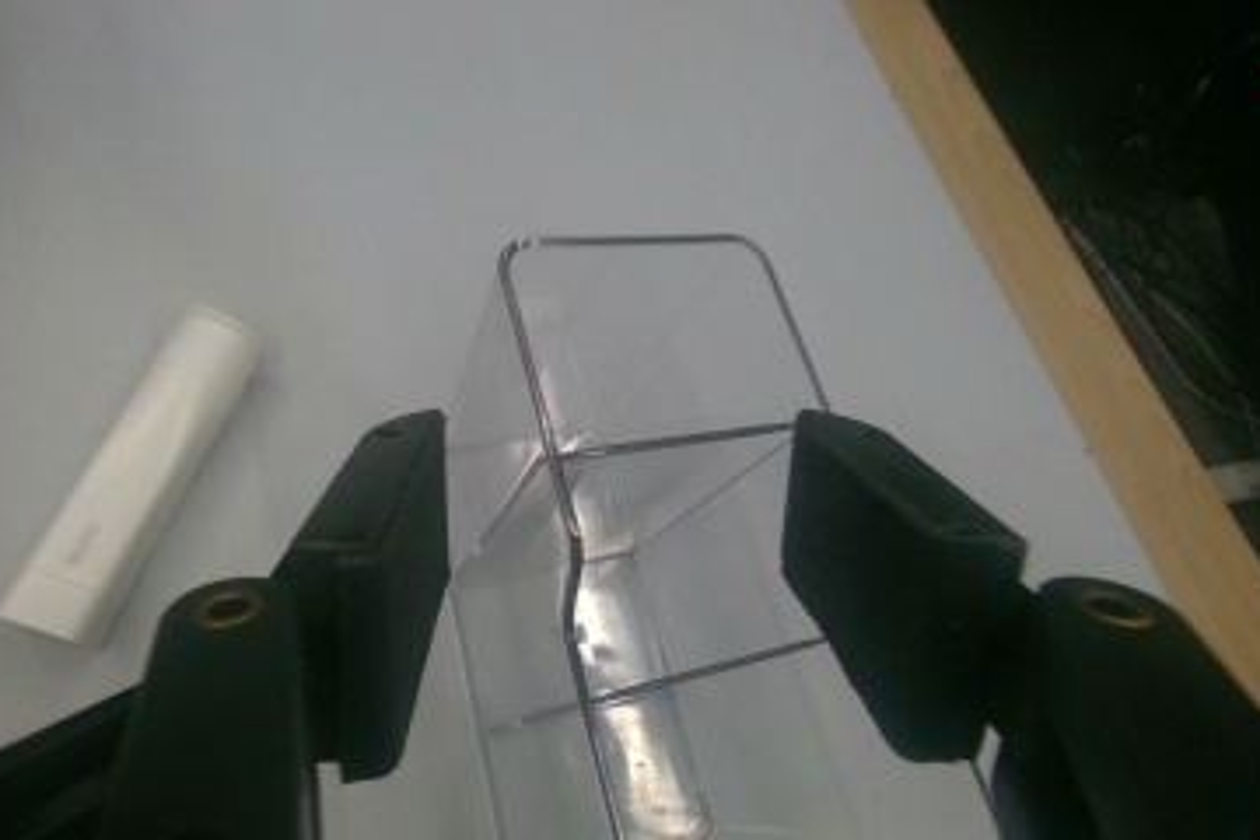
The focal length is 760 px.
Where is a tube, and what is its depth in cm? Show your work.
Position in the image: (96, 551)
Edge pixels: (45, 632), (236, 327)
Span in the image = √((236 - 45)² + (632 - 327)²) = 360 px
Physical span ≈ 8.7 cm
Distance from the camera = focal length × physical span / span in the image = 760 × 8.7 / 360 = 18.4 cm
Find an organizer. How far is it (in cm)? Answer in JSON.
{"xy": [673, 722], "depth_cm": 22.1}
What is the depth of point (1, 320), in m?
0.213
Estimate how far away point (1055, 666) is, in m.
0.066
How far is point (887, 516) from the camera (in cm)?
8.3
